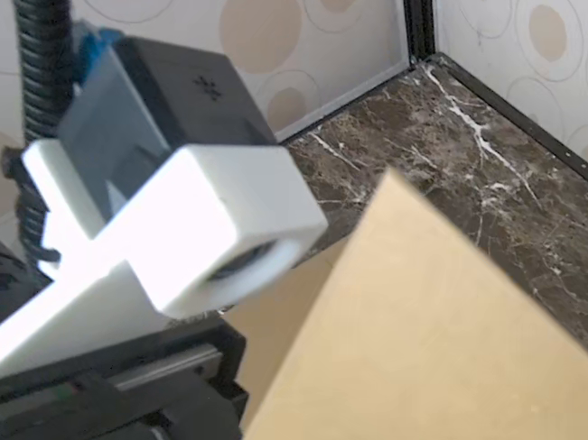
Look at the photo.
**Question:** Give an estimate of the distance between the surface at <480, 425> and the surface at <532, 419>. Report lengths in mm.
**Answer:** Approximately 9 mm.

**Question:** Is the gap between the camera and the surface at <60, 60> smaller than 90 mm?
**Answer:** nope

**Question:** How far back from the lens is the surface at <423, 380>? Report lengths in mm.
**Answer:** 96 mm or so.

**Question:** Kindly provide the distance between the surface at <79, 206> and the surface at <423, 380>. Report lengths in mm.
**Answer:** About 82 mm apart.

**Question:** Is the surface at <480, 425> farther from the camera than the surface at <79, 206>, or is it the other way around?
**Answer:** I'd go with the surface at <79, 206>.

